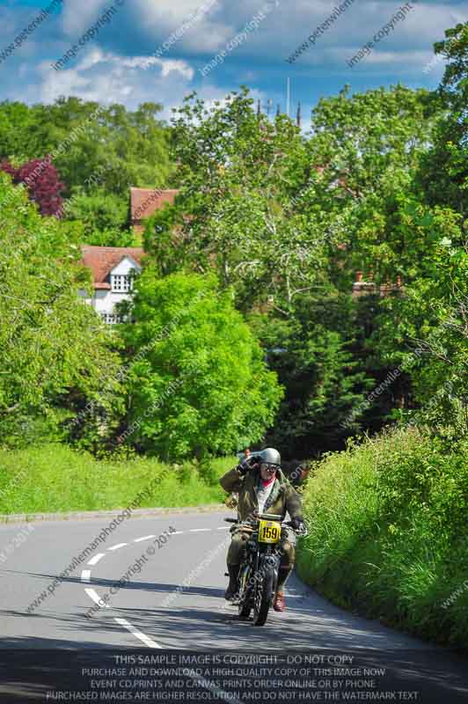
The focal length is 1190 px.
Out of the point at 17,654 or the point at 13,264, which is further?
the point at 13,264

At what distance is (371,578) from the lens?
1466cm

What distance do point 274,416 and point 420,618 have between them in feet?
138

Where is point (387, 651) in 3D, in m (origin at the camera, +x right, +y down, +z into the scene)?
(1.42, 2.77, 11.04)

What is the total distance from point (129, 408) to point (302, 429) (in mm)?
8530

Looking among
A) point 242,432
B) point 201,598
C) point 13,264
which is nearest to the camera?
point 201,598

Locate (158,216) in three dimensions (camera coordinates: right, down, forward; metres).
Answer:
(-3.75, -6.78, 59.50)

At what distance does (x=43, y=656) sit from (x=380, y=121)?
161ft

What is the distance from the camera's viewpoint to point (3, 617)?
12664mm

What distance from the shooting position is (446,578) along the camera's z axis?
12391 mm

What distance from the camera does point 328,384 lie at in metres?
53.0

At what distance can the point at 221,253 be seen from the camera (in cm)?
5788

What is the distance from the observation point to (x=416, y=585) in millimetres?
12930

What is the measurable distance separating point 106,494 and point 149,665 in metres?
28.0

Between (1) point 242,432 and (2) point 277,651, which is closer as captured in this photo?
(2) point 277,651

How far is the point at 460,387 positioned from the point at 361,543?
10.6 ft

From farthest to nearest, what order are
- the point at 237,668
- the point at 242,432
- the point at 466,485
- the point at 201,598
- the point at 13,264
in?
the point at 242,432, the point at 13,264, the point at 201,598, the point at 466,485, the point at 237,668

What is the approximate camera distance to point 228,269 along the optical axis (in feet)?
189

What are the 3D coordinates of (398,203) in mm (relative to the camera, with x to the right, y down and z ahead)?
(6054, -5470, 44000)

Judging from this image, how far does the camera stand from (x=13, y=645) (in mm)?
10539

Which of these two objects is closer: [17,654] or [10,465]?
[17,654]

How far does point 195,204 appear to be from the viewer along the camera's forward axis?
57.6 m

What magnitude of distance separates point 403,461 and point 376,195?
35.2m
